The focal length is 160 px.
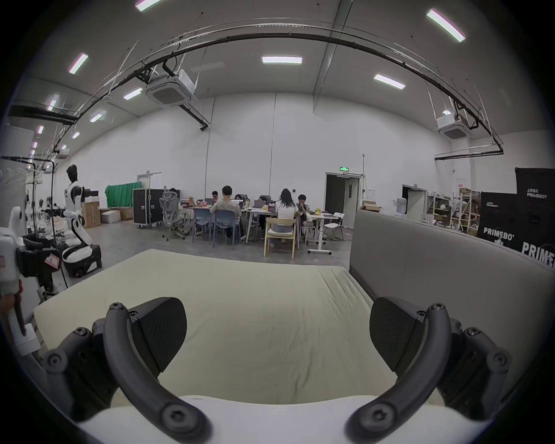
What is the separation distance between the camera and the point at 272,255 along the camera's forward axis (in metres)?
3.073

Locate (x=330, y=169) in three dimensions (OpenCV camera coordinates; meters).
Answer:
(2.040, -2.026, 5.871)

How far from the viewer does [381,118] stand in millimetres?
5381

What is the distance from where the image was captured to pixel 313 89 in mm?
5054

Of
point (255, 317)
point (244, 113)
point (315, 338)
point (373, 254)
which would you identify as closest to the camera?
point (315, 338)

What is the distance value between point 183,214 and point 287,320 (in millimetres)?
4005

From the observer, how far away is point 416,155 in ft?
18.312

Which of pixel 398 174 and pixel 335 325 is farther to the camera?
pixel 398 174

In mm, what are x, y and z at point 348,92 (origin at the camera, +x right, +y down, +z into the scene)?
(2820, -5130, 4806)

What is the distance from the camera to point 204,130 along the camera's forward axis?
18.784 ft

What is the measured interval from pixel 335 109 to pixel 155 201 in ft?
24.960

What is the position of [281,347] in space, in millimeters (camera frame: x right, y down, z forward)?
(16, 490, 529)

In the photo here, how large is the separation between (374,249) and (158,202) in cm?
612.6

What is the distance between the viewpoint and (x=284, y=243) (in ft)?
13.051

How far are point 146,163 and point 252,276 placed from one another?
8409 mm

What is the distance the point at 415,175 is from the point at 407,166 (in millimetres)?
673

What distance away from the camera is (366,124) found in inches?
216.19

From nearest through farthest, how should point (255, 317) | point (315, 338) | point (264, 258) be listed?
point (315, 338), point (255, 317), point (264, 258)

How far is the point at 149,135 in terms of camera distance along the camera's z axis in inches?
224.92

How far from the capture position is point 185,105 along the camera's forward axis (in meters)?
3.822

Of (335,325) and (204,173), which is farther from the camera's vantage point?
(204,173)

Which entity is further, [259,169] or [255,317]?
[259,169]

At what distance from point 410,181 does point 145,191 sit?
10.522 m
